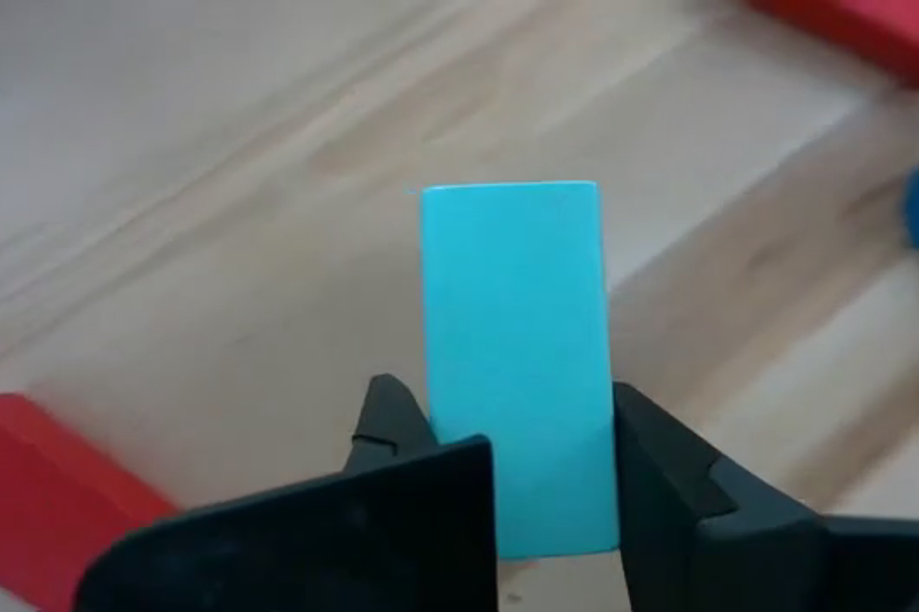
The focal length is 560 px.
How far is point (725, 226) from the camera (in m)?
0.15
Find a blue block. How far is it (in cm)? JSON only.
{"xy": [514, 253], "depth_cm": 9.0}
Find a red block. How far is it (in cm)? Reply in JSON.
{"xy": [59, 501], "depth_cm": 10.6}
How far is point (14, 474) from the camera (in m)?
0.10
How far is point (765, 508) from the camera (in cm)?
6.2
